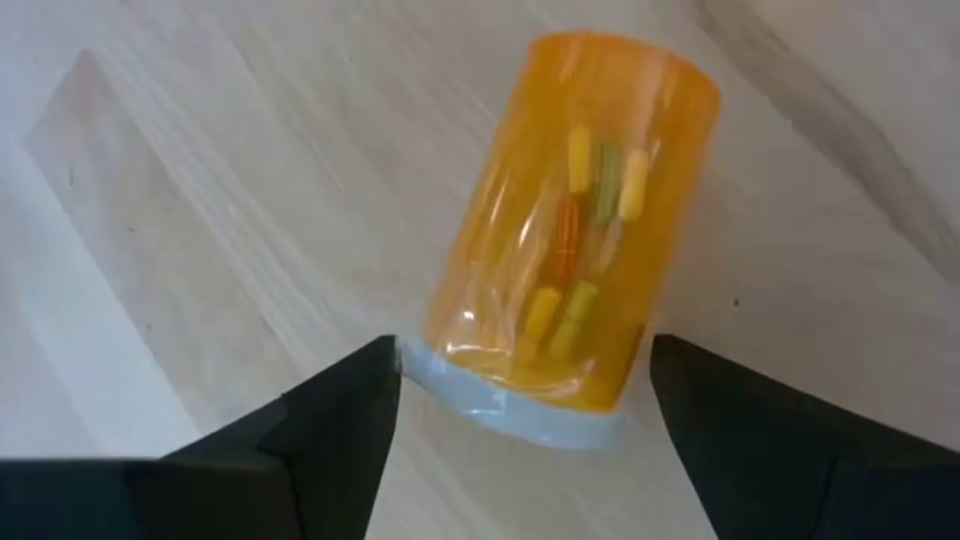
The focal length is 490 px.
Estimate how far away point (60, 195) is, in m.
0.179
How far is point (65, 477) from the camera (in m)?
0.035
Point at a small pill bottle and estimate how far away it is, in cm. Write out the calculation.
Position in the image: (521, 353)
Edges: (496, 429), (622, 38)
Apparent size = sqrt((622 - 496)**2 + (429 - 38)**2) = 411 px
Actual size ~ 7.2 cm
Distance = focal length * actual size / apparent size = 490 * 7.2 / 411 = 8.6 cm
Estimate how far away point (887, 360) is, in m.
0.097
